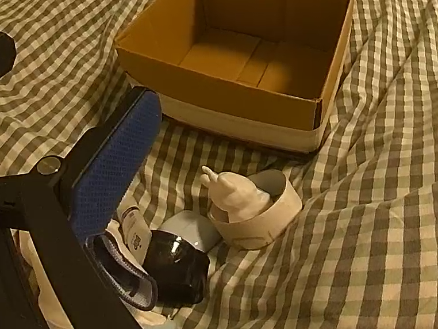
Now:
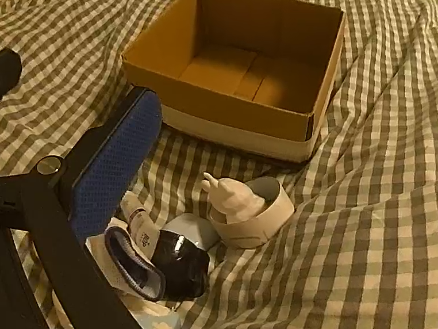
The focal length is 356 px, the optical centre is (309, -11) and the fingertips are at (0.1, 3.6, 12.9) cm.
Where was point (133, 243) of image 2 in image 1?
[122, 246]
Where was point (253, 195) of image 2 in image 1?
[257, 190]
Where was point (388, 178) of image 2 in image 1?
[406, 169]
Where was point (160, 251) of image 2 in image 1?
[154, 254]
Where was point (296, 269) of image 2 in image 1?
[304, 276]
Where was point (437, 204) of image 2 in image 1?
out of view
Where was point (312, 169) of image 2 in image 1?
[321, 161]
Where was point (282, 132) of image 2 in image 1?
[288, 121]
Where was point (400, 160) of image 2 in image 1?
[417, 150]
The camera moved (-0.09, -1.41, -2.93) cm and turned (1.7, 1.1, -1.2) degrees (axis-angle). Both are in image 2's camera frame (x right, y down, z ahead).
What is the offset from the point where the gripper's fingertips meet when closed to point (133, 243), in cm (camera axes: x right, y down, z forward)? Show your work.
In image 1: (122, 246)
Lens distortion: too large to triangulate
Estimated depth ≈ 17.4 cm
Right of the camera ≈ -12.0 cm
Down from the camera ≈ 17.4 cm
From the fingertips = (right, down, depth) - fingertips = (-12.0, 17.4, 17.4) - (0.1, 3.6, 12.9) = (-12.1, 13.8, 4.5) cm
Between the fingers? no
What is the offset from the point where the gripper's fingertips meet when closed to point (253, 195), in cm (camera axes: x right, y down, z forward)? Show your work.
In image 1: (257, 190)
Lens distortion: too large to triangulate
Estimated depth ≈ 29.2 cm
Right of the camera ≈ -5.3 cm
Down from the camera ≈ 19.4 cm
From the fingertips = (right, down, depth) - fingertips = (-5.3, 19.4, 29.2) - (0.1, 3.6, 12.9) = (-5.4, 15.8, 16.3) cm
Between the fingers? no
